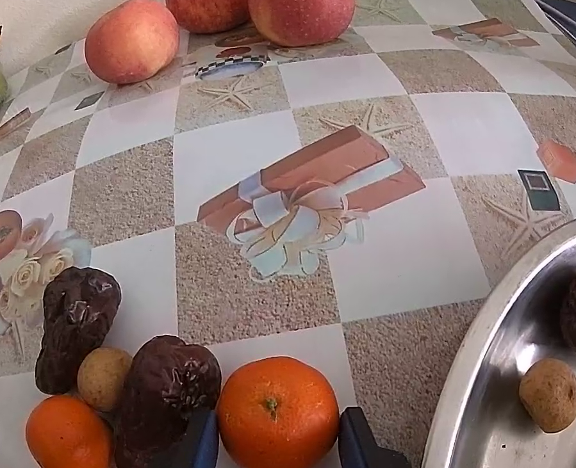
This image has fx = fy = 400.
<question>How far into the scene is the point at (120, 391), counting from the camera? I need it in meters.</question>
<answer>0.122 m</answer>
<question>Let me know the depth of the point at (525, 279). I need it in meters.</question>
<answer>0.115 m</answer>
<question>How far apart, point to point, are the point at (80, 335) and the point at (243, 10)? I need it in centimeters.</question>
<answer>27.7 cm</answer>
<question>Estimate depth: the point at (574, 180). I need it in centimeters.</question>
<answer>17.4 cm</answer>
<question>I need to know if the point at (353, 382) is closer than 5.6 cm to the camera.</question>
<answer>Nope</answer>
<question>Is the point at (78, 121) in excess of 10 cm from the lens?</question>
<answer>Yep</answer>
